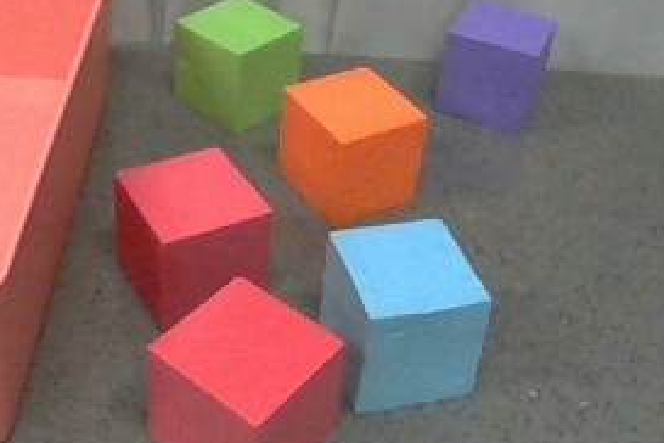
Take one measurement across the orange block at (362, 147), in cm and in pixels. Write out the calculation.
Actual size: about 8.4 cm
Edges: (280, 147), (421, 147)
Size in pixels = 421 - 280 = 141 px
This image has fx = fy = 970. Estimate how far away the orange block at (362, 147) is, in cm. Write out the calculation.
Depth = focal length * actual size / size in pixels = 970 * 8.4 / 141 = 57.8 cm
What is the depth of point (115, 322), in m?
0.490
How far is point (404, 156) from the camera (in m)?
0.562
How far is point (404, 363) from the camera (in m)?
0.436
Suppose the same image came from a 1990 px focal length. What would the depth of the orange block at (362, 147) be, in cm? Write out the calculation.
Depth = focal length * actual size / size in pixels = 1990 * 8.4 / 141 = 118.6 cm
